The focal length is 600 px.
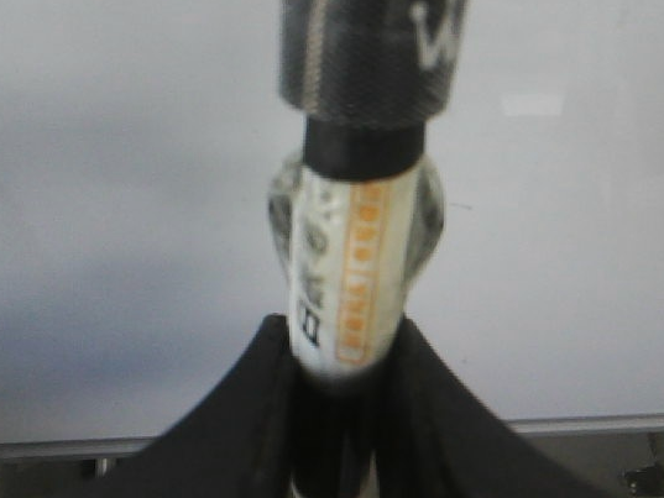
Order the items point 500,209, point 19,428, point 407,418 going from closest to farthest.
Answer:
point 407,418
point 500,209
point 19,428

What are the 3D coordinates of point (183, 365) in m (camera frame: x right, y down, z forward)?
(-0.061, 0.048, 0.254)

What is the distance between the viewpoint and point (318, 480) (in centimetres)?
11.2

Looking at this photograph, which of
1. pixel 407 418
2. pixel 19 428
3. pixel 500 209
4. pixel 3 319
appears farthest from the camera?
pixel 19 428

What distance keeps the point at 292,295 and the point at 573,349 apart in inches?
7.56

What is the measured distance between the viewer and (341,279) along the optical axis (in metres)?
0.09

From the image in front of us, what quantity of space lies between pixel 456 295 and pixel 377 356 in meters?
0.13

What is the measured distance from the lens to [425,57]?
64 mm

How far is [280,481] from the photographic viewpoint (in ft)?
0.27

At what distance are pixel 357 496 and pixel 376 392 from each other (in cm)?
2.2

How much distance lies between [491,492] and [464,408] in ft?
0.07

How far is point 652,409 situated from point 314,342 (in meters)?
0.26

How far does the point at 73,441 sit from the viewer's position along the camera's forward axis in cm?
30.4

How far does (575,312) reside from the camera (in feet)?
0.77

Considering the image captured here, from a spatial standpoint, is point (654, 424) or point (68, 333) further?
point (654, 424)

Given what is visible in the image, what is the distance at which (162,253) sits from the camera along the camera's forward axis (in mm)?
200

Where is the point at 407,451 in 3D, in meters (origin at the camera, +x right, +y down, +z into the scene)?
(0.010, 0.028, 0.086)

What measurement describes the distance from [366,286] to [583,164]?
0.12 meters

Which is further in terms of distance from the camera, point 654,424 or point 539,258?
point 654,424

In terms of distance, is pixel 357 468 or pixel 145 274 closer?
pixel 357 468

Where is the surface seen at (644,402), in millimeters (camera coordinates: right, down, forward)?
(147, 72, 289)

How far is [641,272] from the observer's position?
0.22m

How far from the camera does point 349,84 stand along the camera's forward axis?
0.07 metres
